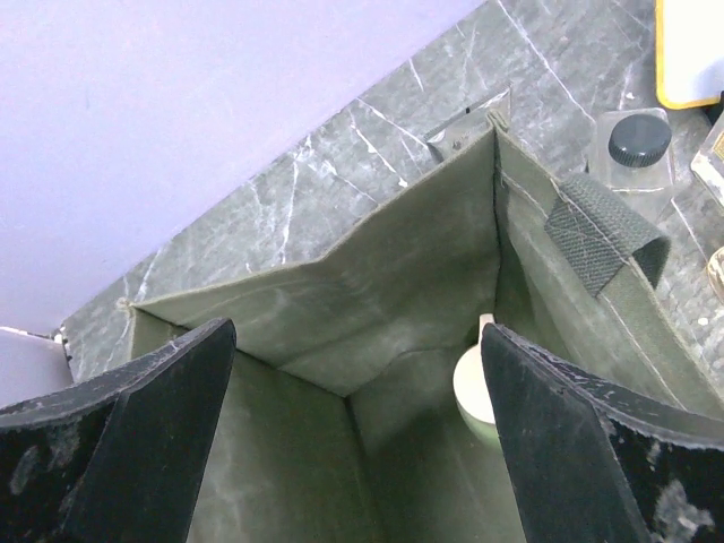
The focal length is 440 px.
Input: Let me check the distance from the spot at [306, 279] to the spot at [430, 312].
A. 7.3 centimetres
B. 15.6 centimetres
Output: B
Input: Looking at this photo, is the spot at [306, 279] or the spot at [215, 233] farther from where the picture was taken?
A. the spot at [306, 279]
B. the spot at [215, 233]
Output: B
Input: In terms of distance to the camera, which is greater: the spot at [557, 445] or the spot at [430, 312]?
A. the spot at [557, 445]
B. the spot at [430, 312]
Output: B
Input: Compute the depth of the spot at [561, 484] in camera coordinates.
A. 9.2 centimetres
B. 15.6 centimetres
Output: A
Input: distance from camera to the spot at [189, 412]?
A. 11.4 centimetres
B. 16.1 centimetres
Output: A
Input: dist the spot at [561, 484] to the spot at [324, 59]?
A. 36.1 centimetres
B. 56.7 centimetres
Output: B
